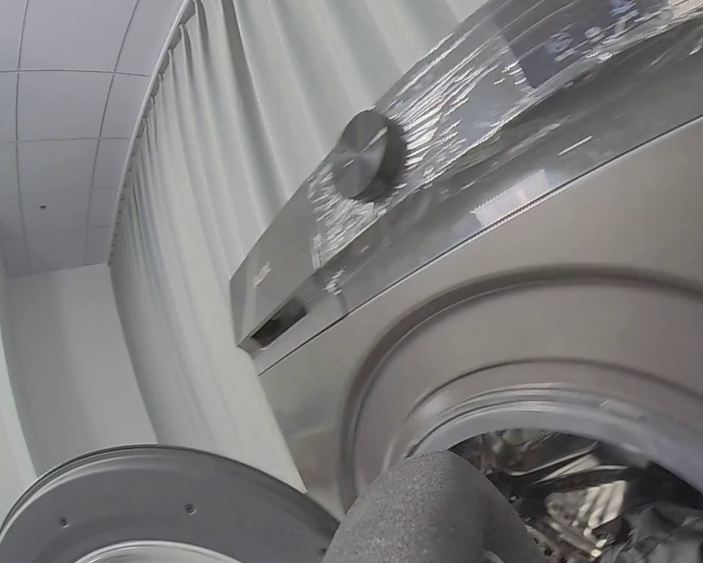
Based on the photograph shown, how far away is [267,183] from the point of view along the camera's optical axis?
1326mm

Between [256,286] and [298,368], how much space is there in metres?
0.097

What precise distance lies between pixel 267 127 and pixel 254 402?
42.75 inches

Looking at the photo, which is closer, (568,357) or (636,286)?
(636,286)

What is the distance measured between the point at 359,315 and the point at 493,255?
11.9cm

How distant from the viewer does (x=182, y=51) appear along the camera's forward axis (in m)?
2.001

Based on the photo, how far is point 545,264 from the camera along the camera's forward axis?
0.169 m

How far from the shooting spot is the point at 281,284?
347 mm

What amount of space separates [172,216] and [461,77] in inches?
87.34

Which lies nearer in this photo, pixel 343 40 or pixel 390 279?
pixel 390 279

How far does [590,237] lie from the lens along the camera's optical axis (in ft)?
0.492

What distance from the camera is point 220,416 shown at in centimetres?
193.8

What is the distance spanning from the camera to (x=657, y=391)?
0.442ft

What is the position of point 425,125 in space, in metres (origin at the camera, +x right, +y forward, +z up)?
(0.039, 0.213, 0.091)

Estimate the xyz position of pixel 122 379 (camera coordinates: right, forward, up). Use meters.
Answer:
(-2.309, 3.487, -0.865)

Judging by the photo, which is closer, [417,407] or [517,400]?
[517,400]

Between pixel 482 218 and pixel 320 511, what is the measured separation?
301 millimetres

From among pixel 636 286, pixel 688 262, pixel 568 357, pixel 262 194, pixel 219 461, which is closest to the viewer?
pixel 688 262

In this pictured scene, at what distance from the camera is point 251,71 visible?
4.582 feet

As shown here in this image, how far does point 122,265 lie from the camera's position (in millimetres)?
3502

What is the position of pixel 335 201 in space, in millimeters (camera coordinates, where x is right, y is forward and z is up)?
(-13, 283, 59)

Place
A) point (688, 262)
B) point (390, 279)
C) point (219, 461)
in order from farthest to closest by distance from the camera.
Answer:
point (219, 461)
point (390, 279)
point (688, 262)

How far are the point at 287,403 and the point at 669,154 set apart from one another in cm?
38.7
